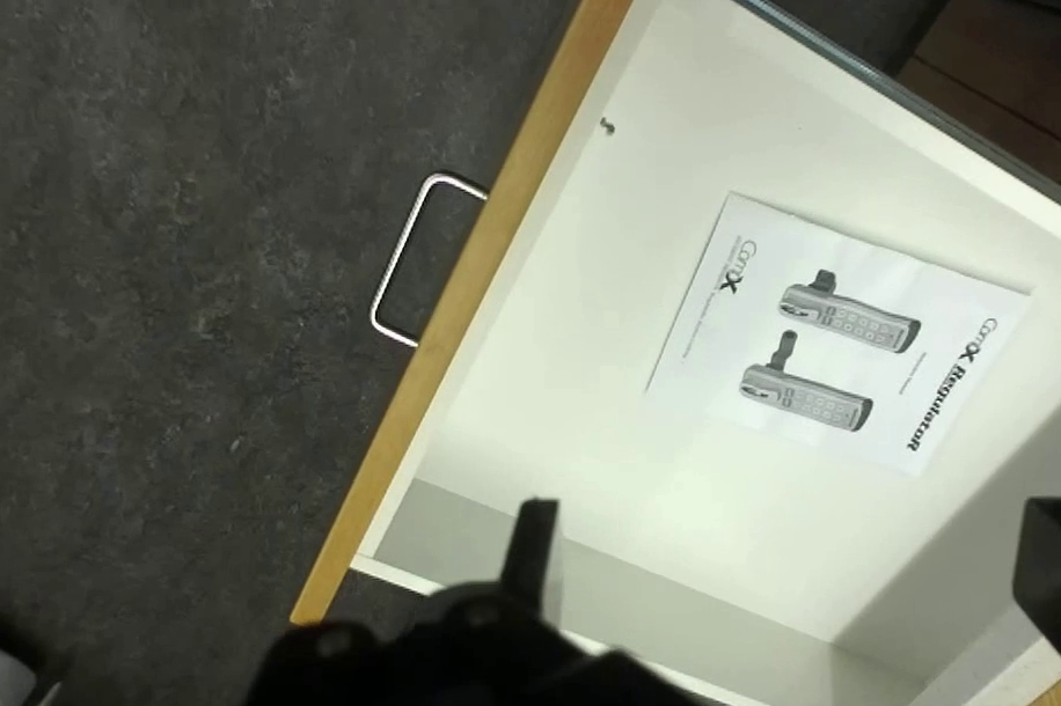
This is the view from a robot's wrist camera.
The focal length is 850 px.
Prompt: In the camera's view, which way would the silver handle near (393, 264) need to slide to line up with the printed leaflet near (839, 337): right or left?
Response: Right

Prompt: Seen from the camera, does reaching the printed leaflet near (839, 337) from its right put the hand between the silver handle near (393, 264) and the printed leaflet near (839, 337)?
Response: No

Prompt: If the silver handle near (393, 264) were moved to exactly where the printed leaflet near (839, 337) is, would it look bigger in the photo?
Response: Yes

